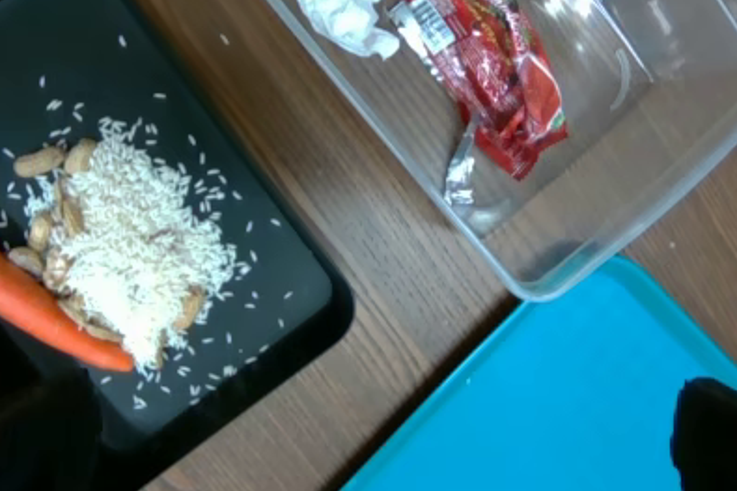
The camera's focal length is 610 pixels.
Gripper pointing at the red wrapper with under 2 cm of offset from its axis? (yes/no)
no

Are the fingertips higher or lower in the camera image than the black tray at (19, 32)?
lower

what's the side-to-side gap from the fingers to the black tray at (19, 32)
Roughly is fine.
left 20 cm

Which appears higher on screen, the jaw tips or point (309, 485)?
the jaw tips

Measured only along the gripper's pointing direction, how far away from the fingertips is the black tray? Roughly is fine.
26 cm

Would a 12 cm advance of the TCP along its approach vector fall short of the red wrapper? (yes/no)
yes

